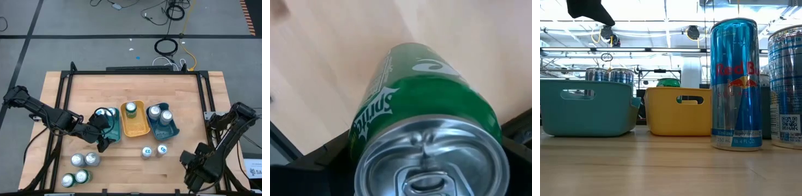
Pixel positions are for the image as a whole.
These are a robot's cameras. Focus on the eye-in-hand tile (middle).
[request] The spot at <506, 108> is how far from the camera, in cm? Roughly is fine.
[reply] 25 centimeters
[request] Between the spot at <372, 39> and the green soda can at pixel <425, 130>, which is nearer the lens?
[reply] the green soda can at pixel <425, 130>
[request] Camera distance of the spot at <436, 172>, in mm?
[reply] 60 millimeters
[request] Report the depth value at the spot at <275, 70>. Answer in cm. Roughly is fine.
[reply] 18 centimeters
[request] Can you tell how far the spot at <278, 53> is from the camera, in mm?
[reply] 176 millimeters
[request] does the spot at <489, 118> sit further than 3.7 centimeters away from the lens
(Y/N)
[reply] Y
